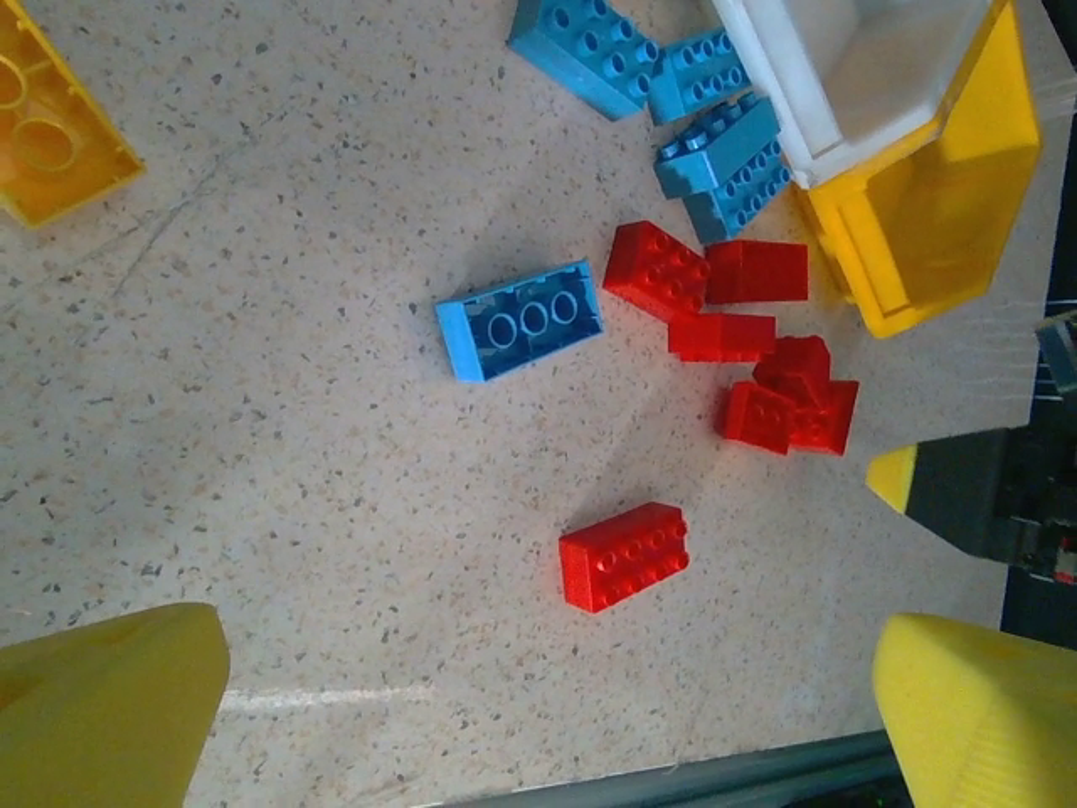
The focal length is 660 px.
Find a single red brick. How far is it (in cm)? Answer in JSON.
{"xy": [625, 556], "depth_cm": 29.3}
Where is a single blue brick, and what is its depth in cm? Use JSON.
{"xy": [519, 317], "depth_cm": 25.2}
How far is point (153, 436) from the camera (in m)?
0.20
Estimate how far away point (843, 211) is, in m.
0.37
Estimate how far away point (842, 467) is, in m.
0.45
